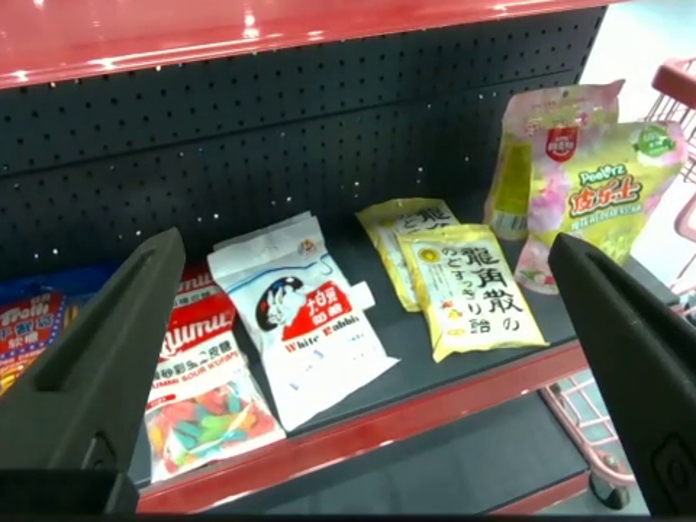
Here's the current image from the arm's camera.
Input: Going by depth from the camera, is the spot at pixel (264, 47) the nearer one relative to the spot at pixel (506, 480)?
Output: Yep
Input: If I drew a straight line from the spot at pixel (196, 176) to the spot at pixel (235, 74), how long would it be? No need to be exact. Reply in plain English.
Output: 5 inches
Input: Please tell me whether the spot at pixel (309, 444) or the spot at pixel (251, 132) is farther from the camera. Reply in plain English.
Output: The more distant is the spot at pixel (251, 132).
Input: The spot at pixel (490, 229) and the spot at pixel (235, 74): which of them is farther from the lens? Reply in plain English.
Output: It's the spot at pixel (490, 229).
Input: Measure how far the spot at pixel (490, 229) and the spot at pixel (309, 444) are from each other. No need to be exact. Reply in plain English.
Output: 14 inches
Input: Please report the distance between the lens and the spot at pixel (196, 176). No need to be exact. Reply in plain English.
Output: 22 inches from the camera.
